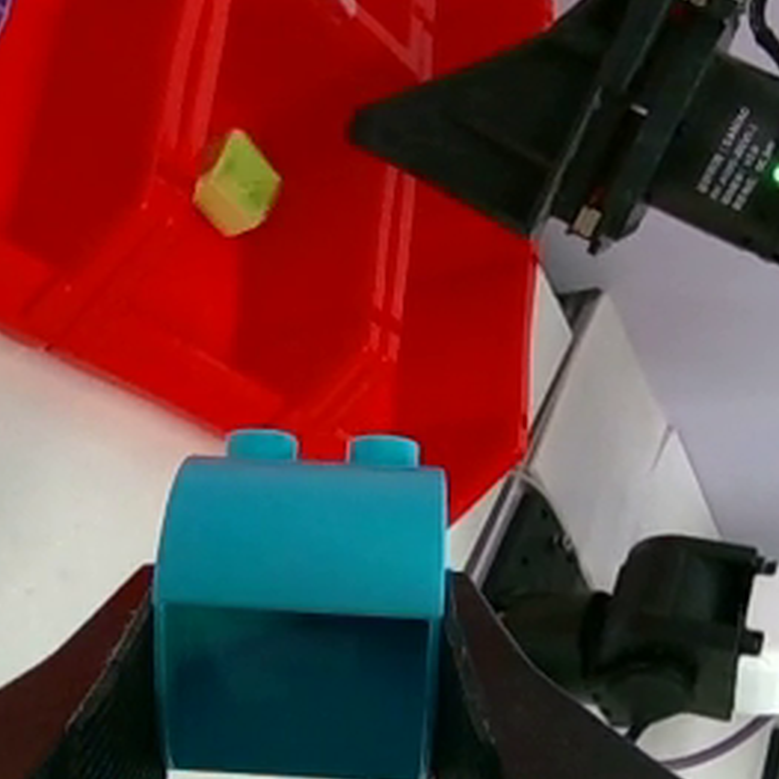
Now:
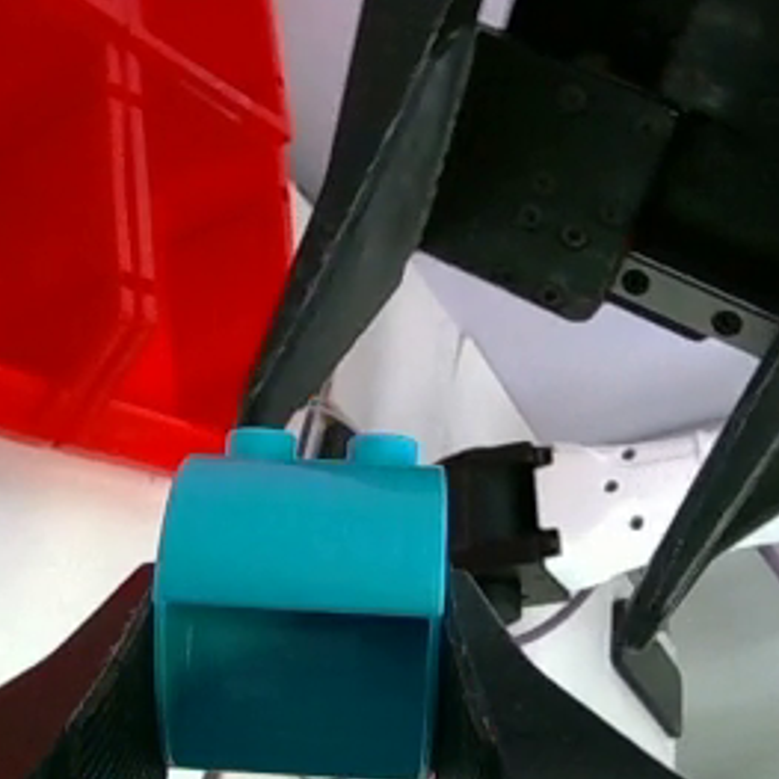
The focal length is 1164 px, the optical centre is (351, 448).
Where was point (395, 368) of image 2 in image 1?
[605, 449]
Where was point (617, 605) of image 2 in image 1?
[777, 736]
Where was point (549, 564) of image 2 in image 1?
[743, 663]
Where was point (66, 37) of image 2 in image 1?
[363, 77]
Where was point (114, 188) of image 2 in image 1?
[382, 227]
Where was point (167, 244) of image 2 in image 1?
[412, 288]
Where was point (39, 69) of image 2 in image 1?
[331, 104]
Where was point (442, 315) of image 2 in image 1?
[653, 407]
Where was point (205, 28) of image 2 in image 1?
hidden
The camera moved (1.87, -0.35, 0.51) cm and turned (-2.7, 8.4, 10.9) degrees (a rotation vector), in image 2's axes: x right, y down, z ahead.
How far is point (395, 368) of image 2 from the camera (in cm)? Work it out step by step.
In image 1: (605, 449)
Lens distortion: small
With the camera's turn undone = (605, 449) rotated by (2.7, -8.4, -10.9) degrees = (422, 364)
Disparity in x = 422 − 395 = 27 px
Pixels from centre = 422 − 351 = 71 px
Depth = (focal length × move right − pixels from centre × move ahead) ÷ disparity = (1164 × 1.87 − 71 × 0.51) ÷ 27 = (2176.68 − 36.21) ÷ 27 = 2140.47 ÷ 27 = 79.3 cm
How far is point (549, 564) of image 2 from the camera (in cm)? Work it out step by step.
In image 1: (743, 663)
Lens distortion: small
With the camera's turn undone = (743, 663) rotated by (2.7, -8.4, -10.9) degrees = (586, 541)
Disparity in x = 586 − 549 = 37 px
Pixels from centre = 586 − 351 = 235 px
Depth = (focal length × move right − pixels from centre × move ahead) ÷ disparity = (1164 × 1.87 − 235 × 0.51) ÷ 37 = (2176.68 − 119.85) ÷ 37 = 2056.83 ÷ 37 = 55.6 cm
